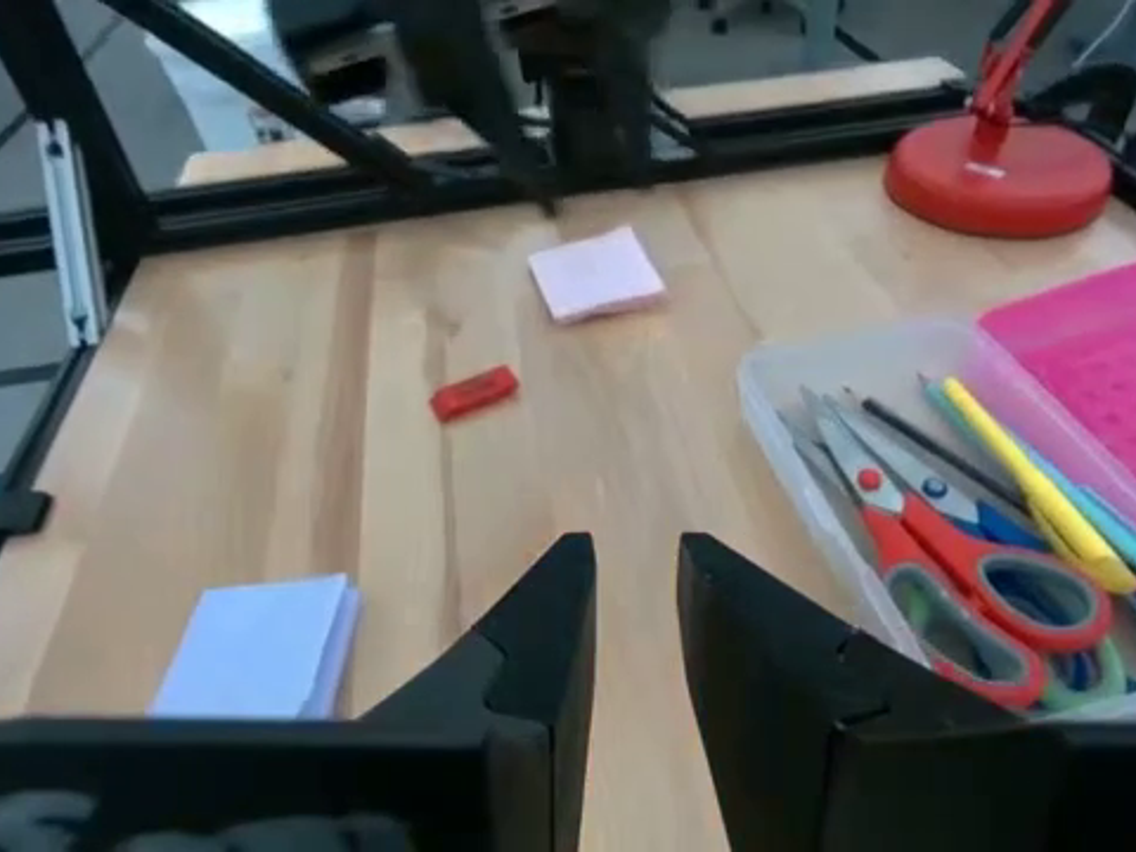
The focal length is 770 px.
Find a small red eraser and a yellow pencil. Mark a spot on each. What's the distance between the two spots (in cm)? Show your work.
Small red eraser: pixel (491, 386), depth ≈ 43.5 cm
Yellow pencil: pixel (1059, 517), depth ≈ 32.2 cm
Gap in the image plane ≈ 25.8 cm
Depth gap = 43.5 − 32.2 = 11.3 cm
Total distance = √(gap in the image plane² + depth gap²) = √(25.8² + 11.3²) = 28.2 cm
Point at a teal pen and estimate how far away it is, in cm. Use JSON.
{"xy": [1127, 540], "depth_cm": 31.0}
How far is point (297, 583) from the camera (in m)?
0.35
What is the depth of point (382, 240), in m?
0.57
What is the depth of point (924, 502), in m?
0.35
